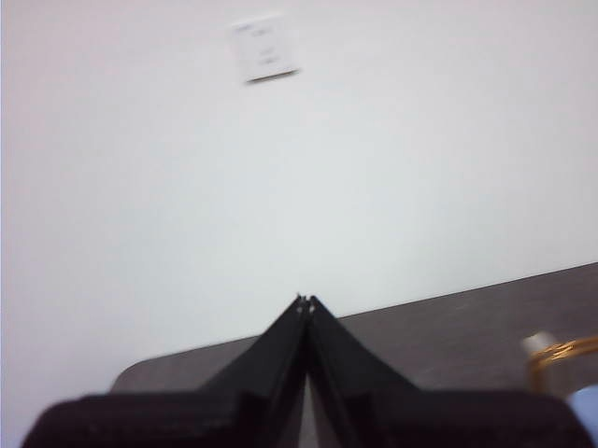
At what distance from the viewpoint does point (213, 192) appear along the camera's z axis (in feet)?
2.468

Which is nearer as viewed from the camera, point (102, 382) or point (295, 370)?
point (295, 370)

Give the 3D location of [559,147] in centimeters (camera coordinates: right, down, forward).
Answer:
(45.3, -13.9, 76.3)

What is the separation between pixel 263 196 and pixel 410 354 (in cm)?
36.2

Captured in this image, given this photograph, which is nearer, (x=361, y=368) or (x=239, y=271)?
(x=361, y=368)

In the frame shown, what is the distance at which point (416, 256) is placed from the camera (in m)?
0.810

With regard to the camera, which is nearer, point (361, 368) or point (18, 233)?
point (361, 368)

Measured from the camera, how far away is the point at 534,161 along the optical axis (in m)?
0.768

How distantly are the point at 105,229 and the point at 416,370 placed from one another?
1.873ft

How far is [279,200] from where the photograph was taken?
0.764 m

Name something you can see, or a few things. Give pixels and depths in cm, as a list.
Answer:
- cup rack [560, 352]: 37.4 cm

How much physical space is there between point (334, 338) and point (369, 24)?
2.304ft

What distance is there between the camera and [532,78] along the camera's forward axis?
2.385ft

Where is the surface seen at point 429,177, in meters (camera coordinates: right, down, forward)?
(0.224, -0.085, 0.770)

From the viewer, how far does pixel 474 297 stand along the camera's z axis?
2.562 ft

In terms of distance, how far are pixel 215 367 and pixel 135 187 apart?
0.345 meters

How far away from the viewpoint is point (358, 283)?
816 mm

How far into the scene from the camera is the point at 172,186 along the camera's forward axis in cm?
74.5
